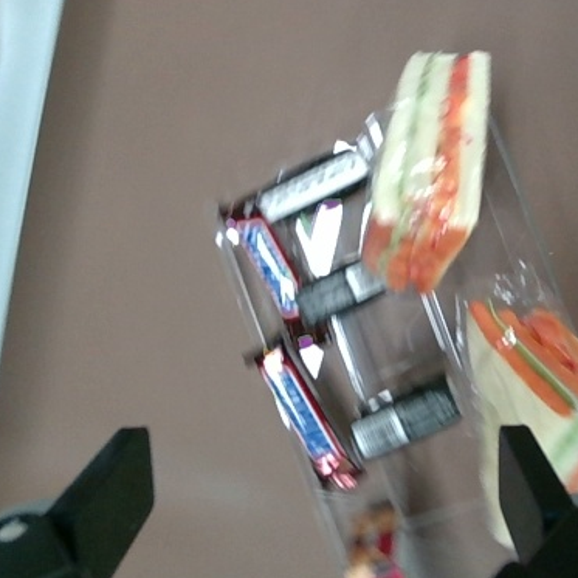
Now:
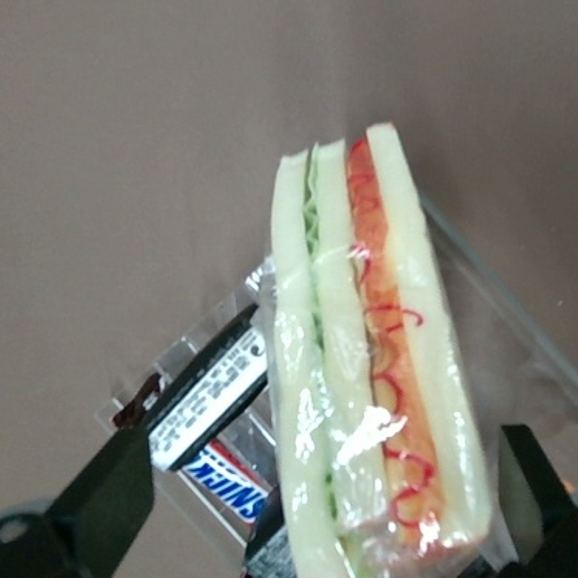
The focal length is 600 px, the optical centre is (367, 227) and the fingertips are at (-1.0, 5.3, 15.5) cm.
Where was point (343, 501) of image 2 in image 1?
[407, 188]
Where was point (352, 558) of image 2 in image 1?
[404, 212]
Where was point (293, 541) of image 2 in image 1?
[378, 203]
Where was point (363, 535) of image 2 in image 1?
[414, 205]
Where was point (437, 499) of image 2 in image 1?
[454, 201]
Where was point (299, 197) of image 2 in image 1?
[420, 72]
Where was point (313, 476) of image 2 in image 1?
[396, 179]
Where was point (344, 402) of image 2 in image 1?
[419, 153]
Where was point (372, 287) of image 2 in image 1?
[449, 120]
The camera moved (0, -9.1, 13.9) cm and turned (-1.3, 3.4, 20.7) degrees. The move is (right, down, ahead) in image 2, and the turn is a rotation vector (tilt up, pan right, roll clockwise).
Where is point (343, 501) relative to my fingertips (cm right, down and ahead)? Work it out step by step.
In image 1: (407, 188)
Lens distortion: small
Without the rotation = (407, 188) rotated by (1.3, -3.4, -20.7) degrees = (353, 169)
Parallax in y = 169 − 501 = -332 px
Pixels from centre = 169 − 227 = -58 px
Depth = (focal length × move down − pixels from centre × move ahead) ÷ parallax = (600 × (-9.1) − (-58) × 13.9) ÷ (-332) = (-5460 − (-806.2)) ÷ (-332) = -4653.8 ÷ (-332) = 14.0 cm
Right of the camera = (x − centre x) × depth ÷ focal length = (343 − 367) × 14.0 ÷ 600 = -0.6 cm
Down from the camera = (y − centre y) × depth ÷ focal length = (501 − 227) × 14.0 ÷ 600 = 6.4 cm
Offset = (right, down, depth) − fingertips = (-0.6, 6.4, 14.0) − (-1.0, 5.3, 15.5) = (0.4, 1.1, -1.5) cm
Is that point where the fingertips would close? yes
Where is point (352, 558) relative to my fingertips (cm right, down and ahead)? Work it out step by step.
In image 1: (404, 212)
Lens distortion: small
Without the rotation = (404, 212) rotated by (1.3, -3.4, -20.7) degrees = (359, 193)
Parallax in y = 193 − 558 = -365 px
Pixels from centre = 193 − 227 = -34 px
Depth = (focal length × move down − pixels from centre × move ahead) ÷ parallax = (600 × (-9.1) − (-34) × 13.9) ÷ (-365) = (-5460 − (-472.6)) ÷ (-365) = -4987.4 ÷ (-365) = 13.7 cm
Right of the camera ≈ -0.4 cm
Down from the camera ≈ 7.7 cm
Offset = (right, down, depth) − fingertips = (-0.4, 7.7, 13.7) − (-1.0, 5.3, 15.5) = (0.6, 2.4, -1.8) cm
Is that point where the fingertips would close? no
